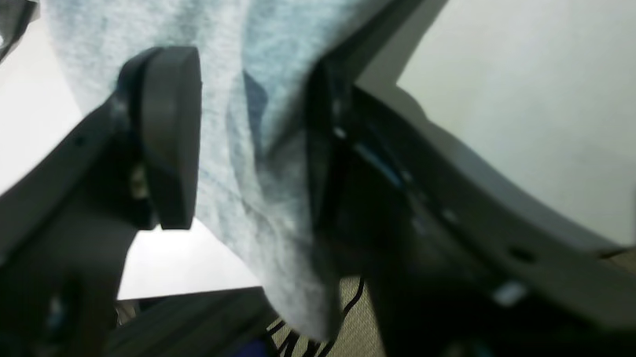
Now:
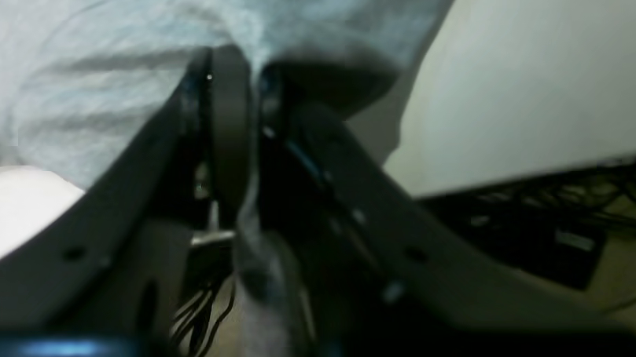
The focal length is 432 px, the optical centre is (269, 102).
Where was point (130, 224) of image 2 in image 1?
on the gripper
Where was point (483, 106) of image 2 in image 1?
[634, 68]
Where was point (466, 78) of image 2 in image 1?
[592, 17]
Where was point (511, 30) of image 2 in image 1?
out of view
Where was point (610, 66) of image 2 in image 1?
out of view
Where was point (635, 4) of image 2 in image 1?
out of view
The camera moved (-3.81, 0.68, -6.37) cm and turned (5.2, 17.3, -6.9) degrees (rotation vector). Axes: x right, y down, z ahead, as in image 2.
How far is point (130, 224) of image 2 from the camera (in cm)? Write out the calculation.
In image 1: it moves with the camera, so can't triangulate
Depth by eye ~ 6.3 cm
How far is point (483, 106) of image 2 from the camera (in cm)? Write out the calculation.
In image 1: (634, 68)
Lens distortion: small
With the camera's turn undone = (634, 68) rotated by (-5.2, -17.3, 6.9) degrees = (451, 139)
Parallax in y = 139 - 106 = 33 px
Pixels from centre = 139 - 102 = 37 px
Depth = (focal length * move down - pixels from centre * move ahead) / parallax = (432 * 0.68 - 37 * (-6.37)) / 33 = (293.76 - (-235.69)) / 33 = 529.45 / 33 = 16.0 cm
